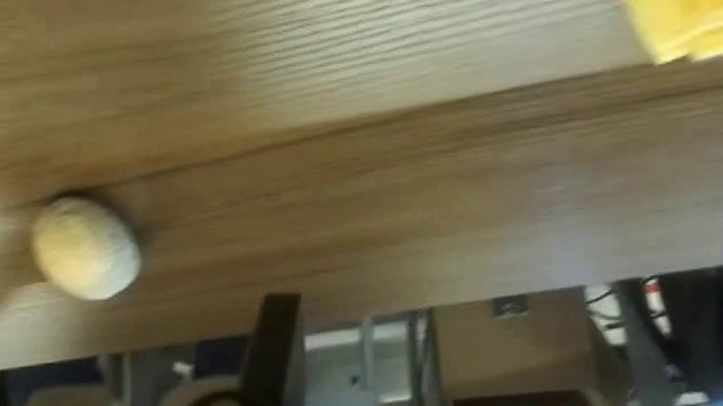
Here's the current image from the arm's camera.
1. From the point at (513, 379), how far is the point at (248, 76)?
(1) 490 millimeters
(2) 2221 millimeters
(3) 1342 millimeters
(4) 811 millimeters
3
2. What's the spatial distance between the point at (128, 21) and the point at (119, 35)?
7 millimeters.
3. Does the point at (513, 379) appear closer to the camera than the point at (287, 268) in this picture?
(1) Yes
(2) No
2
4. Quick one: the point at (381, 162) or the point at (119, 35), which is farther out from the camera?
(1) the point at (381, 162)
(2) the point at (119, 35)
1
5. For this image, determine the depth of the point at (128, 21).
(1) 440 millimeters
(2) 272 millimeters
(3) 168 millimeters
2
